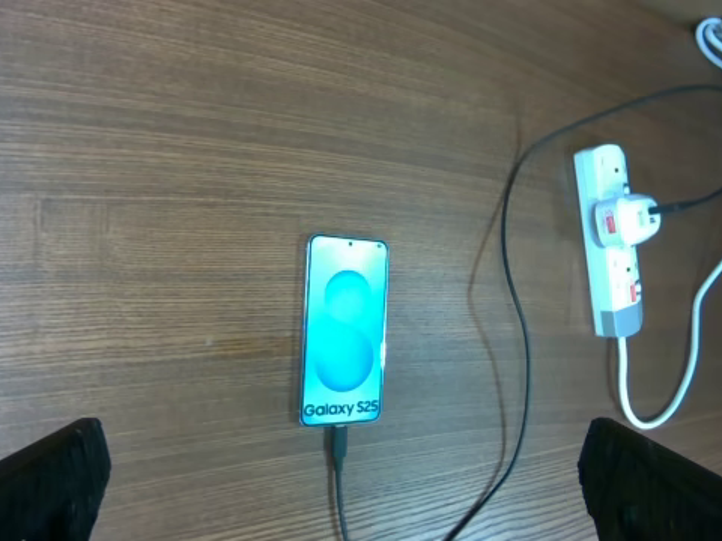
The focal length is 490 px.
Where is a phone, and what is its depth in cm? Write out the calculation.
Position in the image: (345, 277)
Edge pixels: (341, 422), (348, 237)
Size in pixels = √((348 - 341)² + (422 - 237)²) = 185 px
True size ≈ 14.4 cm
Distance = focal length · true size / size in pixels = 490 · 14.4 / 185 = 38.1 cm
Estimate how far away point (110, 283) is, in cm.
31.3
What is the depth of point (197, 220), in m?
0.339
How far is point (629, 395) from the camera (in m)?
0.564
